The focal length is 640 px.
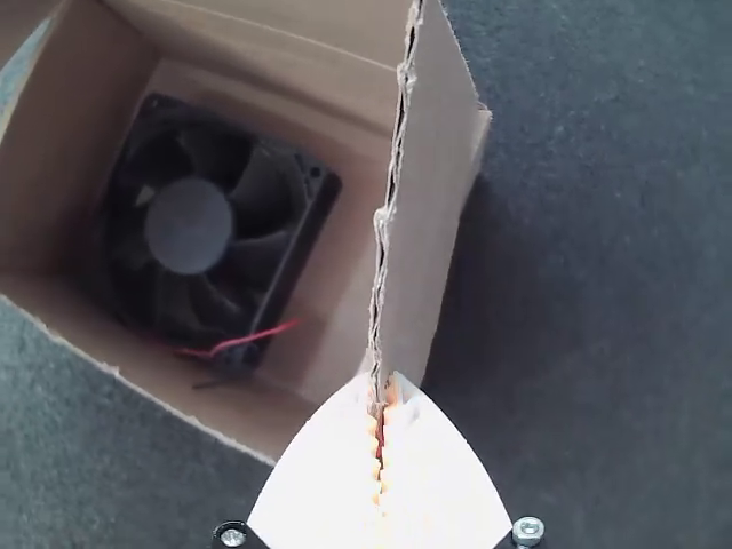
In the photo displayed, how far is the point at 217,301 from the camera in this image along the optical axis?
0.871ft

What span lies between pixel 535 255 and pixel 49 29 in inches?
8.96

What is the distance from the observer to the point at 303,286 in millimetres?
277

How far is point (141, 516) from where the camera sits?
28.5 centimetres

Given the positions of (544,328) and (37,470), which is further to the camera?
(37,470)

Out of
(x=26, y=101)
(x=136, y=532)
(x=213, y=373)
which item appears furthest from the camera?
(x=136, y=532)

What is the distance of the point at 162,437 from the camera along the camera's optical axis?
0.931 ft

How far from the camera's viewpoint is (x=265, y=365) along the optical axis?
27.8cm

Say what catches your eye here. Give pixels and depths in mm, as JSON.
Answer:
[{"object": "fan", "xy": [212, 235], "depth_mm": 258}]

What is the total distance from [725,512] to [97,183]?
1.172 feet

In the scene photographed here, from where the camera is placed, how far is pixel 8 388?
0.296 m

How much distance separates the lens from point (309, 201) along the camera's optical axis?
0.845 feet

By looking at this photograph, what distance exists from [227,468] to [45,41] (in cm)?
20.9

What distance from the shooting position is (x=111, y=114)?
0.876ft

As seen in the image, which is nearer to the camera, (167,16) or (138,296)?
(167,16)

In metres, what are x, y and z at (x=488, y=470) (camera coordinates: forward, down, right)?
(0.266, 0.081, 0.050)

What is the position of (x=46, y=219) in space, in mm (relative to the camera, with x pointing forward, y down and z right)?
(250, -32, -150)
